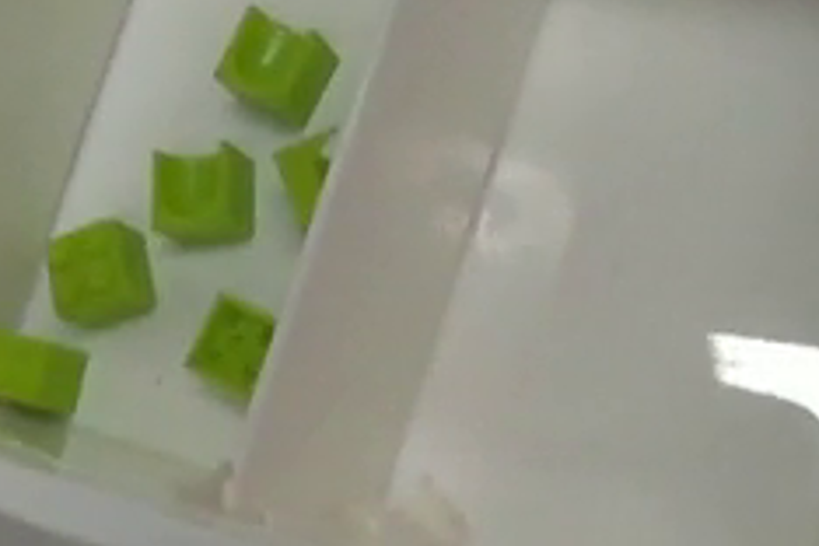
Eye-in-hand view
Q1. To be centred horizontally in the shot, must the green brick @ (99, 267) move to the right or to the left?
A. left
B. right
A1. B

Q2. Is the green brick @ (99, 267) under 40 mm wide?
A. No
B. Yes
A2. B

